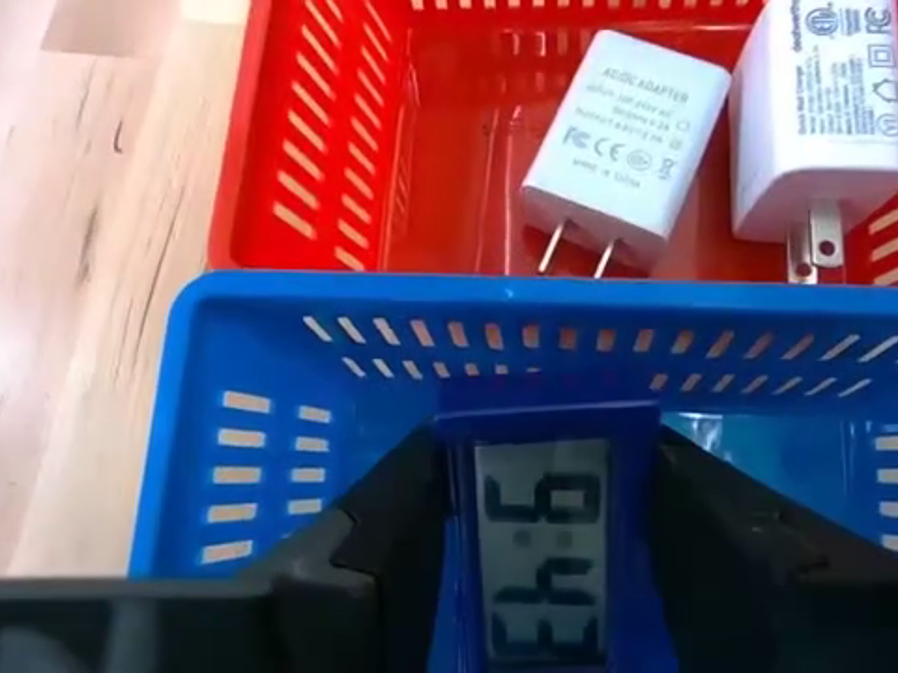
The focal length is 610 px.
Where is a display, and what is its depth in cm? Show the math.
Pixel: (539, 479)
Edge pixels: (479, 552), (605, 552)
Apparent span = 605 - 479 = 126 px
Real span ≈ 2.0 cm
Depth = focal length × real span / apparent span = 610 × 2.0 / 126 = 9.7 cm
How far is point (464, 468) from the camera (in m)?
0.095
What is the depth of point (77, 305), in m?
0.170
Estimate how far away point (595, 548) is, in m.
0.095
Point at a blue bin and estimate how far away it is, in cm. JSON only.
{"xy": [887, 399], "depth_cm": 12.8}
